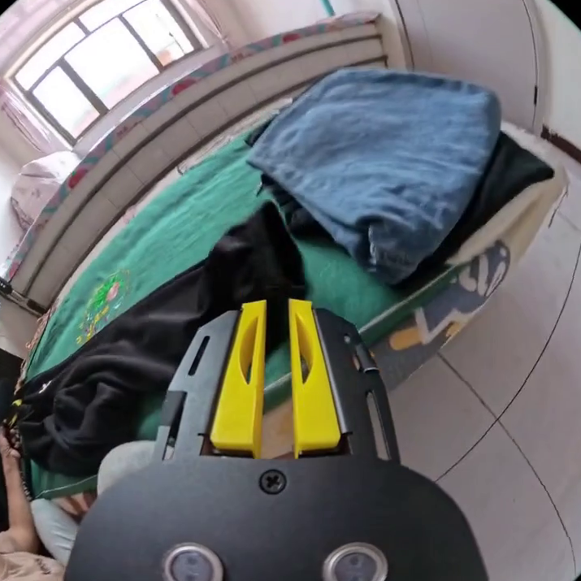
**Question:** Is it the case that pixel column 105, row 316 is closer to the camera than pixel column 165, row 132?
a: Yes
b: No
**Answer:** a: Yes

**Question:** Pixel column 225, row 218 is how far from the camera?
a: 74.1 cm
b: 28.9 cm
c: 46.3 cm
**Answer:** c: 46.3 cm

**Question:** Is pixel column 189, row 248 at a shallower depth than pixel column 167, row 205?
a: Yes
b: No
**Answer:** a: Yes

**Question:** Report the point-to-point distance between pixel column 189, row 248 and pixel column 165, row 132.
a: 258.2 cm
b: 482.5 cm
c: 138.1 cm
**Answer:** c: 138.1 cm

**Question:** Pixel column 158, row 162 is how far from the camera?
a: 129.3 cm
b: 193.8 cm
**Answer:** a: 129.3 cm

**Question:** Find the distance between pixel column 390, row 192 and the camera.
a: 21.9 cm
b: 3.0 cm
c: 5.8 cm
d: 11.3 cm
**Answer:** a: 21.9 cm

**Question:** What is the direct line distance between pixel column 158, row 162 and pixel column 105, row 316?
a: 202.6 cm
b: 134.3 cm
c: 59.0 cm
d: 89.0 cm
**Answer:** b: 134.3 cm

**Question:** What is the Euclidean distance between pixel column 390, row 192 and pixel column 225, row 218?
a: 35.1 cm
b: 23.4 cm
c: 10.4 cm
d: 15.6 cm
**Answer:** a: 35.1 cm

